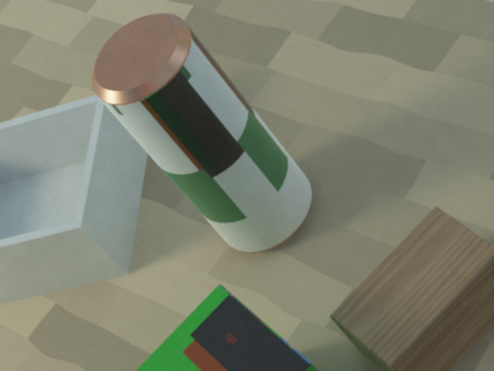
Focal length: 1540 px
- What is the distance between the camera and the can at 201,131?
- 28.2 inches
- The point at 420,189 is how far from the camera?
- 29.9 inches
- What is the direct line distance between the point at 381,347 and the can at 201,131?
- 5.2 inches
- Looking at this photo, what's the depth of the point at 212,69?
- 28.1 inches
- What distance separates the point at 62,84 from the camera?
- 37.4 inches
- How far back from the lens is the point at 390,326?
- 26.6 inches
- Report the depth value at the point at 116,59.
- 28.0 inches
